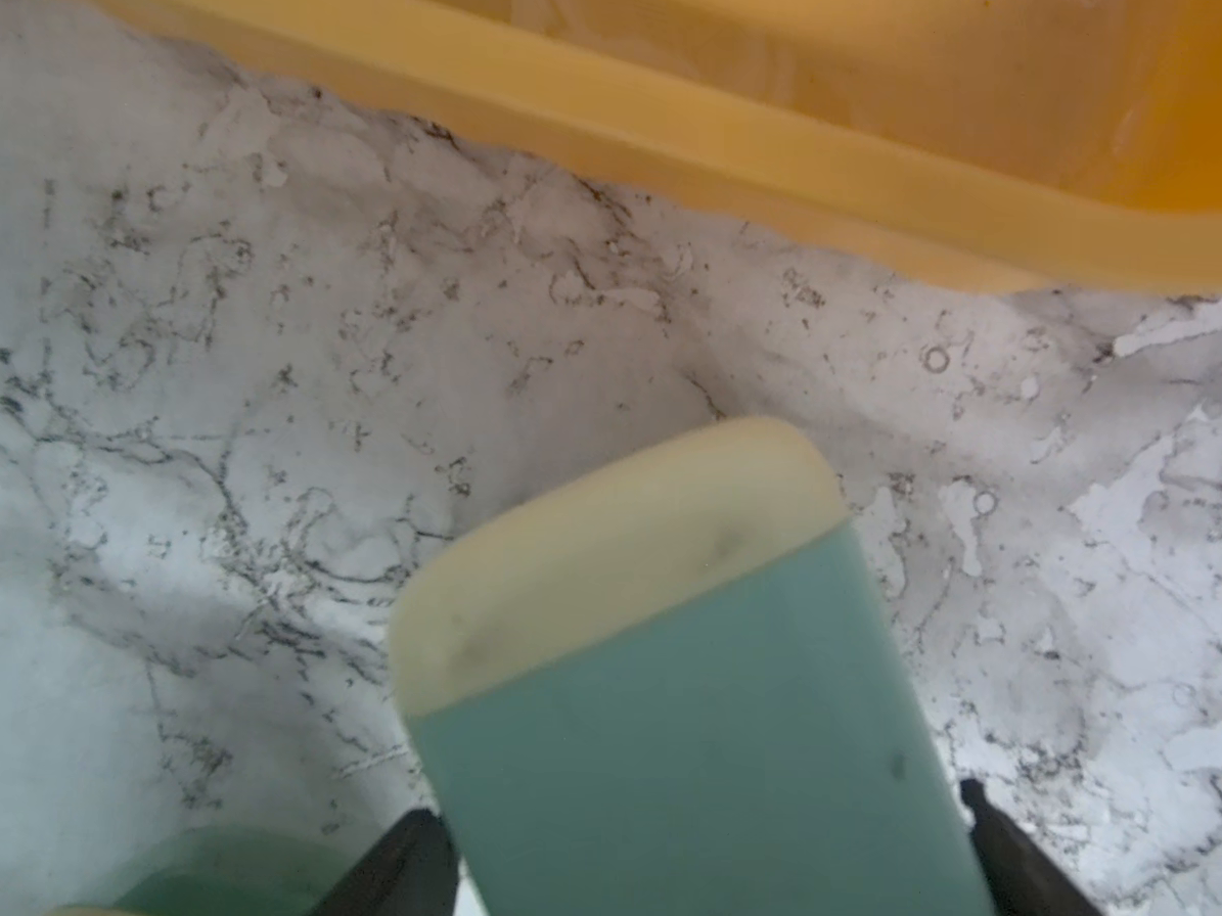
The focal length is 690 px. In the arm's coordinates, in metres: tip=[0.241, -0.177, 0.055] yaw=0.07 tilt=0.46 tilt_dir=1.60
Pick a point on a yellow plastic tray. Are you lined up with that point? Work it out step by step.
Yellow plastic tray: pixel (1004, 56)
Going straight down, the gripper lands at: (689, 842)
Gap right in the image ≈ 0.067 m
Gap up in the image ≈ 0.127 m
Image right, in the arm's axes = (cos(yaw), sin(yaw)) = (cos(0.07), sin(0.07)) = (0.998, 0.070)
Image up, in the arm's axes = (-sin(yaw), cos(yaw)) = (-0.070, 0.998)
Move = gap right × image right + gap up × image up = 0.067 × (0.998, 0.070) + 0.127 × (-0.070, 0.998) = (0.058, 0.131) m
Goal = tip + move = (0.241, -0.177) + (0.058, 0.131) = (0.299, -0.046) m
Distance to move = √(0.058² + 0.131²) = 0.143 m
Lined up (within 0.02 m)? 0.143 ≥ 0.02, so no
